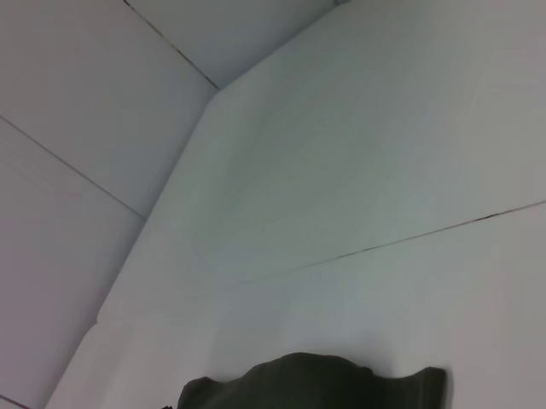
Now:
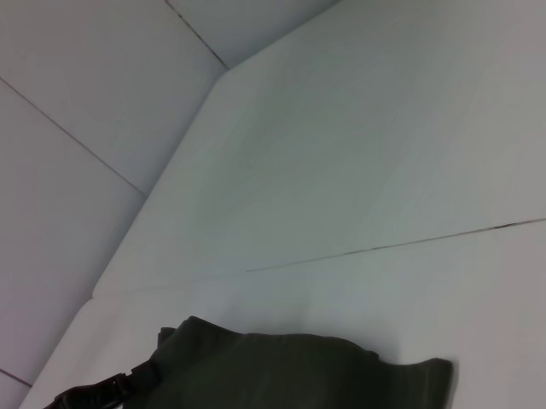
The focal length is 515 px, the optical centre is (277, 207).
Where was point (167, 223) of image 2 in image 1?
[165, 246]
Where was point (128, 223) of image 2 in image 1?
[127, 248]
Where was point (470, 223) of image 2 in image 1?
[457, 230]
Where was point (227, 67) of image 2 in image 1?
[218, 88]
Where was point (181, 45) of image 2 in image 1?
[172, 69]
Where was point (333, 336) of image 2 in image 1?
[328, 351]
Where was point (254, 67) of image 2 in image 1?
[245, 86]
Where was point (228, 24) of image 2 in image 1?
[217, 46]
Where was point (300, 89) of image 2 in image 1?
[289, 106]
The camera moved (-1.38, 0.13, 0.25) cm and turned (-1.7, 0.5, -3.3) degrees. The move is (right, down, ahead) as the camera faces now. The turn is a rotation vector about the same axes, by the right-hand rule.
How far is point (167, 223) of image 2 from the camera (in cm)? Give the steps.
Match in image 1: (165, 246)
Lens distortion: small
Corrected for the turn = (165, 246) rotated by (1.7, -0.5, 3.3) degrees = (159, 224)
Disparity in x = 159 - 167 = -8 px, too small to triangulate
Estimated depth ≈ 85.4 cm
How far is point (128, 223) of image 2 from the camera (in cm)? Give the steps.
Match in image 1: (127, 248)
Lens distortion: small
Corrected for the turn = (127, 248) rotated by (1.7, -0.5, 3.3) degrees = (121, 224)
Disparity in x = 121 - 128 = -7 px, too small to triangulate
Estimated depth ≈ 100.7 cm
